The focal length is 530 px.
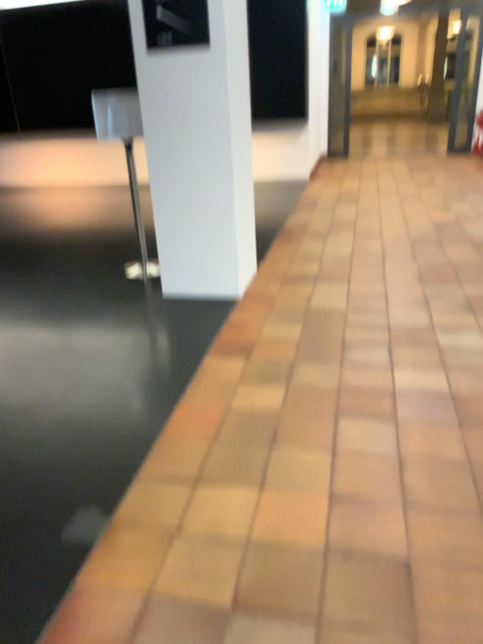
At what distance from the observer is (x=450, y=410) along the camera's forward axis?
2.44m

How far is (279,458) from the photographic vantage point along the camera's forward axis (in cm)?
219

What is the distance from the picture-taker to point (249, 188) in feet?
13.4

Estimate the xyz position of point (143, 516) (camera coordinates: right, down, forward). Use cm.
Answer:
(-35, 73, 193)

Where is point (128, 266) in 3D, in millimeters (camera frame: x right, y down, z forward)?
(-1004, -432, 4770)

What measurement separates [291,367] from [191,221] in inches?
50.1

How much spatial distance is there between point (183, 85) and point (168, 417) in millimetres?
2010

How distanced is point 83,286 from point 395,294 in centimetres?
255

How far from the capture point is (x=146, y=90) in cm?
330

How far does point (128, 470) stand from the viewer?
2182mm

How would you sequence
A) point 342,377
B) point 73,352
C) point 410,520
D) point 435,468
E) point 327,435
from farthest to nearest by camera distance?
1. point 73,352
2. point 342,377
3. point 327,435
4. point 435,468
5. point 410,520

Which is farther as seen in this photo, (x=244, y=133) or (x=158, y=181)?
(x=244, y=133)

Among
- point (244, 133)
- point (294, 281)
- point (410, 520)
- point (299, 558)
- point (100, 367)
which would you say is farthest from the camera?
point (294, 281)

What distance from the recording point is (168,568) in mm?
1697

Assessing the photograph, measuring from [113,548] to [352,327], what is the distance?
2085 millimetres

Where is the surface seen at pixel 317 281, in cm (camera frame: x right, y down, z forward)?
(61, -26, 423)

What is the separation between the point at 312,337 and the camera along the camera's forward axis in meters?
3.29

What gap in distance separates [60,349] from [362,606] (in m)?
2.44

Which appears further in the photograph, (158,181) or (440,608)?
(158,181)

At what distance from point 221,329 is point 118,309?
93 cm

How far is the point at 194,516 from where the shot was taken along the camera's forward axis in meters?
1.91

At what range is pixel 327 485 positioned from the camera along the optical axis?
2.01 metres

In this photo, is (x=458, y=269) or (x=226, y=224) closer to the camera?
(x=226, y=224)
